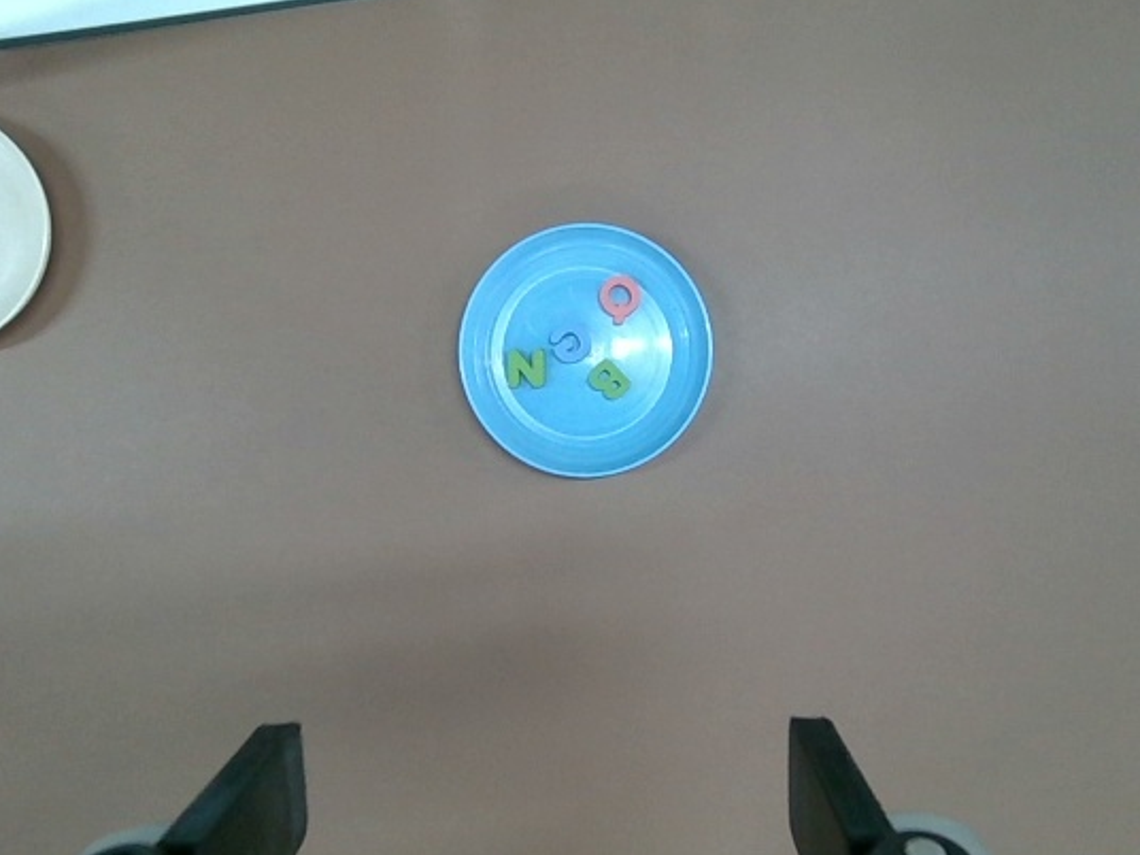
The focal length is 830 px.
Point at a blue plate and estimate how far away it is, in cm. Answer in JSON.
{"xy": [583, 337], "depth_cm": 65.9}
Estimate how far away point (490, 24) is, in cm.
66.7
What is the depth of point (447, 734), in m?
0.669
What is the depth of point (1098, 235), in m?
0.647
